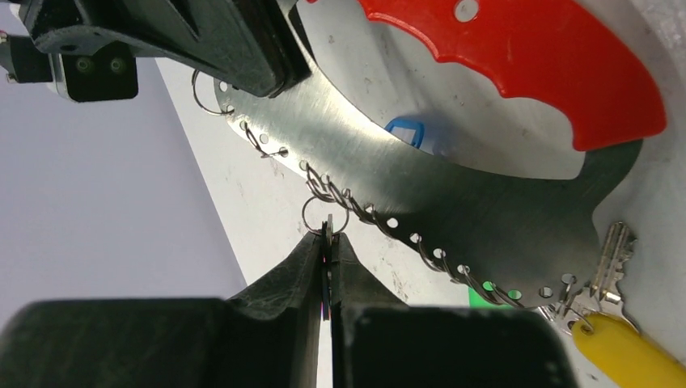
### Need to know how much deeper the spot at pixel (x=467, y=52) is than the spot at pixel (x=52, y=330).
65 mm

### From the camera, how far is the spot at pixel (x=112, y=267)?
568 mm

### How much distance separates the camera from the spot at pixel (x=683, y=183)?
95 mm

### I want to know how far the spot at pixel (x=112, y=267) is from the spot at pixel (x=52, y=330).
647 mm

